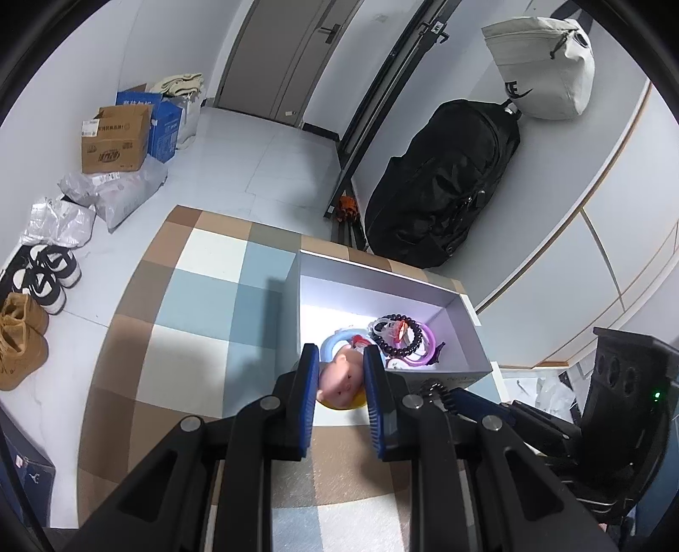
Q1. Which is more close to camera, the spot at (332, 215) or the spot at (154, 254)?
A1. The spot at (154, 254), it seems.

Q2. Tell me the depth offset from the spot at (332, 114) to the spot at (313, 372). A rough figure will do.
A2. -188 cm.

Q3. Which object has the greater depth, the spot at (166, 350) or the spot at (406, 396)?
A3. the spot at (166, 350)

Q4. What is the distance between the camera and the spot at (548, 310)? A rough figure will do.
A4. About 55 cm.

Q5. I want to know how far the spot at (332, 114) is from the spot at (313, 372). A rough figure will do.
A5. My estimate is 248 cm.

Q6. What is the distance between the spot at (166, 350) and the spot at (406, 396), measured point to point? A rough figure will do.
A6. They're about 17 cm apart.

